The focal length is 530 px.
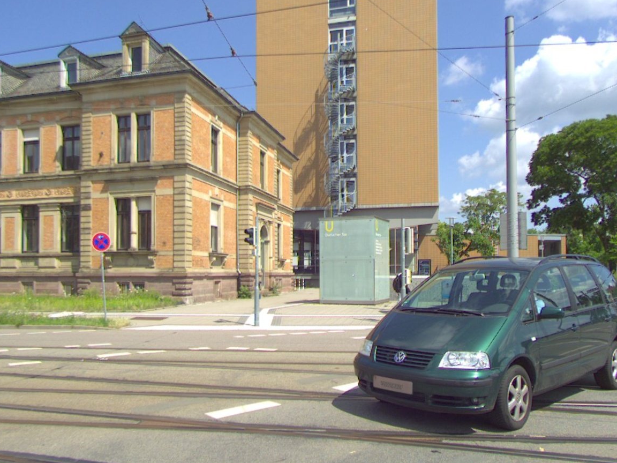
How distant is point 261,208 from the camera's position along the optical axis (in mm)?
33884

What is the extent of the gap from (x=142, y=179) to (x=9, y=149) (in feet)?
30.5

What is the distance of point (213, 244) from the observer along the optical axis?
97.4 feet

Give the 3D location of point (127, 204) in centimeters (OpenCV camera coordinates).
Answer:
(-931, -130, 2691)

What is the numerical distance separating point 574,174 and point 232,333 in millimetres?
65199

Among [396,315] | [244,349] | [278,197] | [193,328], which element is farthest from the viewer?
[278,197]

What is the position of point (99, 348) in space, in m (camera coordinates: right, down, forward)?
(-4.32, 2.32, 10.65)

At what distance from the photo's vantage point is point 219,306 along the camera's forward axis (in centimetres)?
2406

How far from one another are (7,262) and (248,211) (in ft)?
45.1

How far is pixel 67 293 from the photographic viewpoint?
27731 millimetres

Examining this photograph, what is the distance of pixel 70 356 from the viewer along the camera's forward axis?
9754 millimetres

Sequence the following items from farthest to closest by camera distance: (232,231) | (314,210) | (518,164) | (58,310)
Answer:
(314,210) > (232,231) > (58,310) > (518,164)

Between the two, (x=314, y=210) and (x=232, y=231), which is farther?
(x=314, y=210)

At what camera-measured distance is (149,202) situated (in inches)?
1031

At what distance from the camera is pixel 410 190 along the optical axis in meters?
50.6

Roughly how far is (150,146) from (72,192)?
5.52 metres

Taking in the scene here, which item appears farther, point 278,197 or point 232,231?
point 278,197

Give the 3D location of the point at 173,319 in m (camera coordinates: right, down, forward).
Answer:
(-4.76, 2.97, 18.25)

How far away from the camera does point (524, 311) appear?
18.6 feet

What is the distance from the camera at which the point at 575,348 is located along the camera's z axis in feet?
20.1

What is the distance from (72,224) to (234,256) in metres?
9.26

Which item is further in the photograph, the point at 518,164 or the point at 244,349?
the point at 518,164

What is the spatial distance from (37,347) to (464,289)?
8.66 metres
